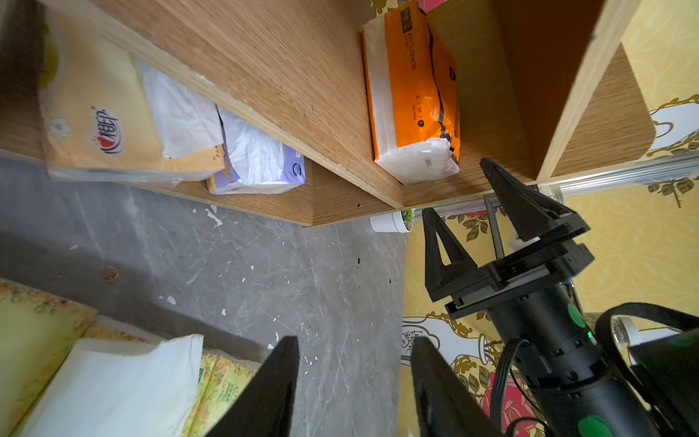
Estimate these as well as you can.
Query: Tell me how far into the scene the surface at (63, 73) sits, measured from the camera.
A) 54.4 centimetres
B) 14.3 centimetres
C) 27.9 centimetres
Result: B
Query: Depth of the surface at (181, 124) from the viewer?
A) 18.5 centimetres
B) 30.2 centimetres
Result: A
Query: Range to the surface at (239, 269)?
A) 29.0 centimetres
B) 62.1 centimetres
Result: A
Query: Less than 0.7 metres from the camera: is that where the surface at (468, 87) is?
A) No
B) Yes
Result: B
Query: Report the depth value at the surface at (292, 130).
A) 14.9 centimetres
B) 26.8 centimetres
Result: A
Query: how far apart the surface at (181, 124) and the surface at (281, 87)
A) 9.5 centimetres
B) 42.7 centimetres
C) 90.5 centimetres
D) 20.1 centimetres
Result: A
